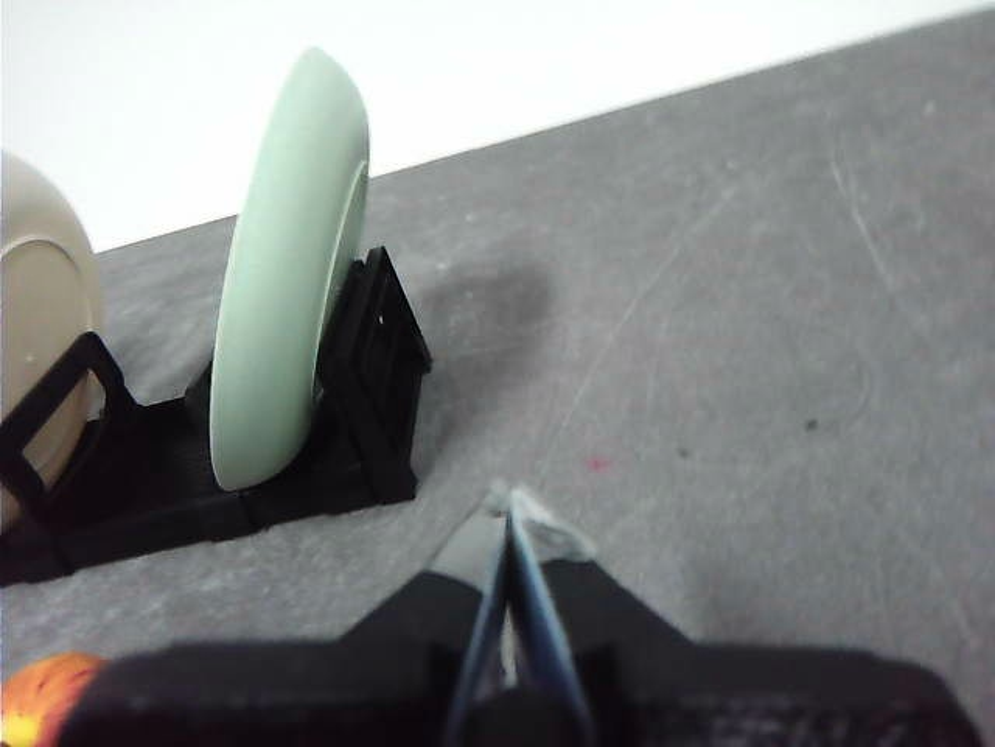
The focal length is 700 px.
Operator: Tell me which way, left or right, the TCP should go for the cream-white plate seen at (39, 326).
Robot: Left
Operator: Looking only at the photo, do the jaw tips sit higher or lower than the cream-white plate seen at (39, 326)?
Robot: Lower
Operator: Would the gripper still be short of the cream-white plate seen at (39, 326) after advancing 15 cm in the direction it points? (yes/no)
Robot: Yes
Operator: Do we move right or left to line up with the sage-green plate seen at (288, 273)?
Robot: Left
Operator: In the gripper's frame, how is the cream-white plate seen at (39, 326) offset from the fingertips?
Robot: Left 23.1 cm; down 3.2 cm; forward 21.6 cm
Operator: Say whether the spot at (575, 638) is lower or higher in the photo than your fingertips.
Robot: Lower
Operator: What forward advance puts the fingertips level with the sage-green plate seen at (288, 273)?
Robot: 11.6 cm
